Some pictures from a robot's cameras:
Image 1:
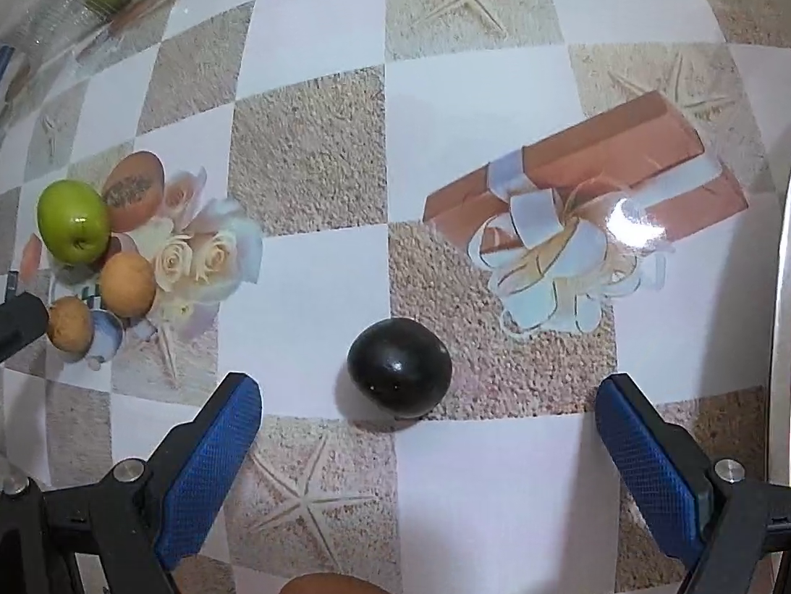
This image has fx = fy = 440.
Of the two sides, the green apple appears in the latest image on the left.
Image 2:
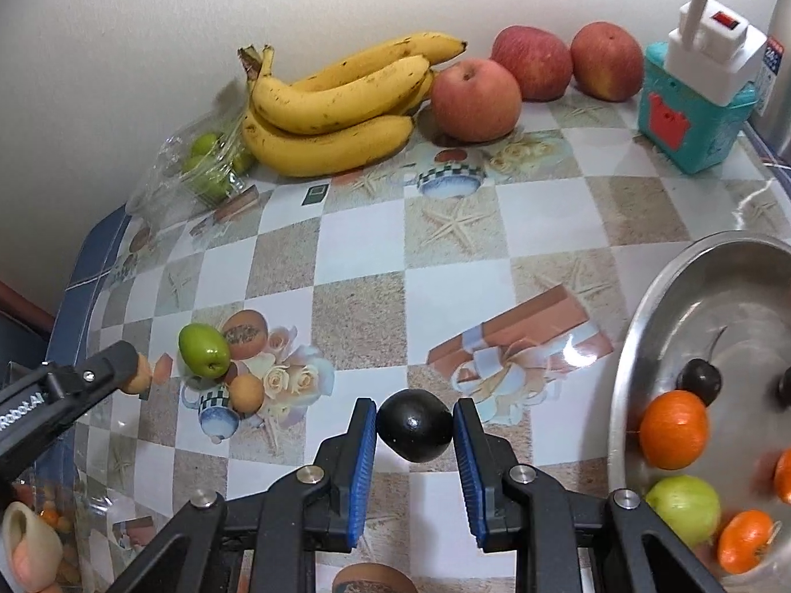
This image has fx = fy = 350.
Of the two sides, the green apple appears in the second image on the right.
